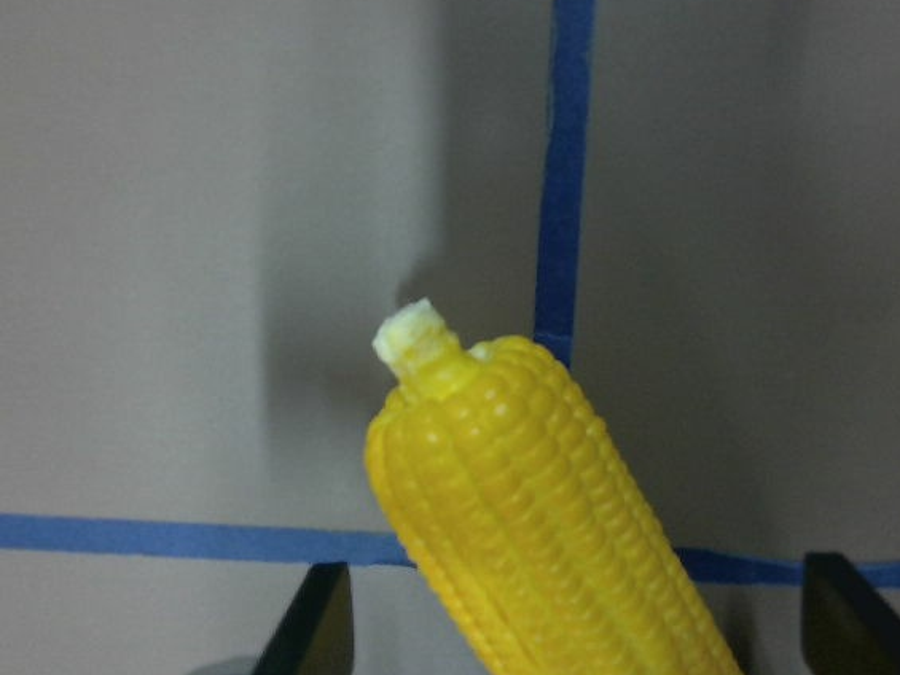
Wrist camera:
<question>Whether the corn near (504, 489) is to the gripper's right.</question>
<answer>No.</answer>
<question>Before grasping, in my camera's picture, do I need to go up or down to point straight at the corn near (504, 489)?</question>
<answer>up</answer>
